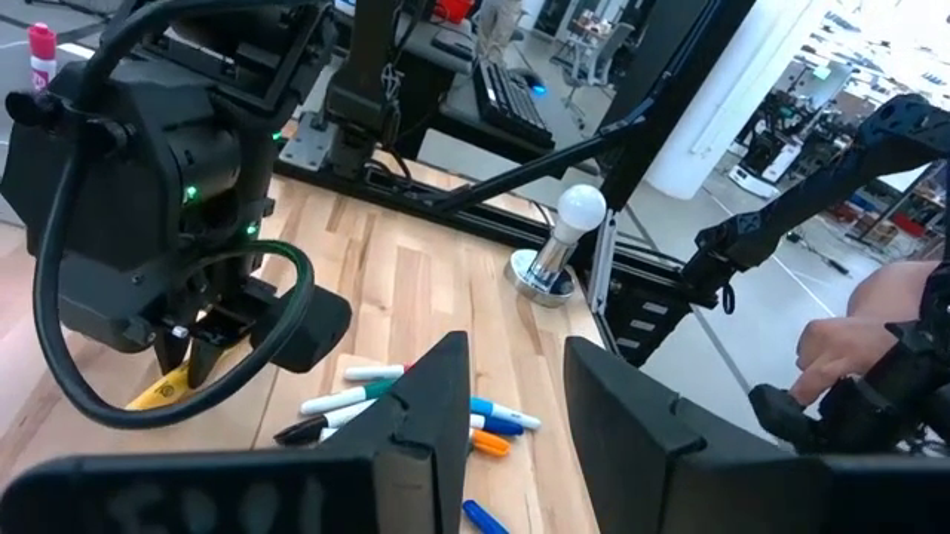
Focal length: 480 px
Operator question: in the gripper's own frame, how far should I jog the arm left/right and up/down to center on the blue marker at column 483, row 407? The gripper should go 0.8 cm to the left and 20.5 cm down.
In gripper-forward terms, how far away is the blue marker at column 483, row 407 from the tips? 26.6 cm more.
